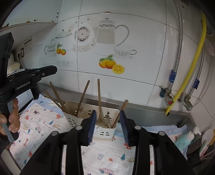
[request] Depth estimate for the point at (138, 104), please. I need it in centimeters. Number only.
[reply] 35.6
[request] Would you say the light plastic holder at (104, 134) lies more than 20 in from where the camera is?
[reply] no
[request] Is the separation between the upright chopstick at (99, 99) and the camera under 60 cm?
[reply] yes
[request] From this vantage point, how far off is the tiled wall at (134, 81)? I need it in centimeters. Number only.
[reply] 30.9
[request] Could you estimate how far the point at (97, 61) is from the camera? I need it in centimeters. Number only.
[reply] 30.4
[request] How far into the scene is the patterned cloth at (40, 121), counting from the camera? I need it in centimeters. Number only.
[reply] 32.5
